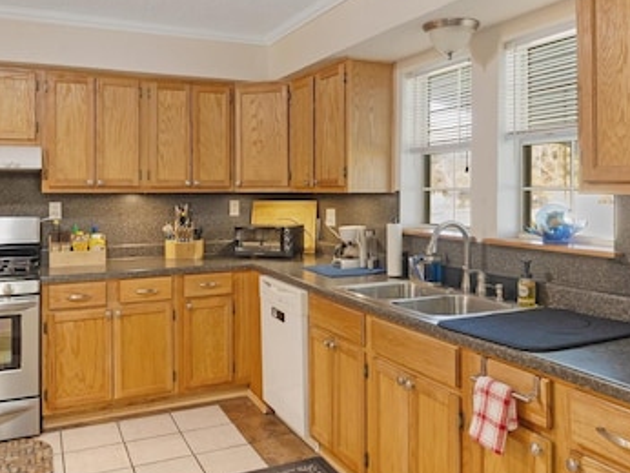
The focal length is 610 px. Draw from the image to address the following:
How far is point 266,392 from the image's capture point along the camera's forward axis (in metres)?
3.83

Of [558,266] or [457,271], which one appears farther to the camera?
[457,271]

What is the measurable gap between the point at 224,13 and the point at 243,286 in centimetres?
176

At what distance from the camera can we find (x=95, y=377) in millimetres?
3711

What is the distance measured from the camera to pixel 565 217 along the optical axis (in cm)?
271

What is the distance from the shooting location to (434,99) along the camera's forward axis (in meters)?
3.56

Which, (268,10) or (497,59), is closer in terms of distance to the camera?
(497,59)

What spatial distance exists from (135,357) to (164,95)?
1741 millimetres

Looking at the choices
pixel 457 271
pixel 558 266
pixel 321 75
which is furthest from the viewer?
pixel 321 75

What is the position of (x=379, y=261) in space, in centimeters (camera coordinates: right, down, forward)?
(38, 14, 364)

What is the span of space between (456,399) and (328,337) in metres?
0.97

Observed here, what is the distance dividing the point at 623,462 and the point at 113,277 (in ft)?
9.50

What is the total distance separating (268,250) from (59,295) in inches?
54.2

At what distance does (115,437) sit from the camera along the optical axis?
356 centimetres

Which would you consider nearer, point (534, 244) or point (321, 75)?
point (534, 244)

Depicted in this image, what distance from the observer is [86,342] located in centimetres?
367

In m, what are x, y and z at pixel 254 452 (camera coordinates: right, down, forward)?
(-0.33, 1.14, 3.35)

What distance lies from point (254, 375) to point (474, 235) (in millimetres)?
1811

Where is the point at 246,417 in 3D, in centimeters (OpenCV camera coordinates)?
(-42, 109, 384)

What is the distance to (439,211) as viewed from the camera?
3.68 m

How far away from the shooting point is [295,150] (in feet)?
13.7

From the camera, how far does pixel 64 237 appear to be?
4065 mm

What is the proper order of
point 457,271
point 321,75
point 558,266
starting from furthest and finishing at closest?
point 321,75 → point 457,271 → point 558,266
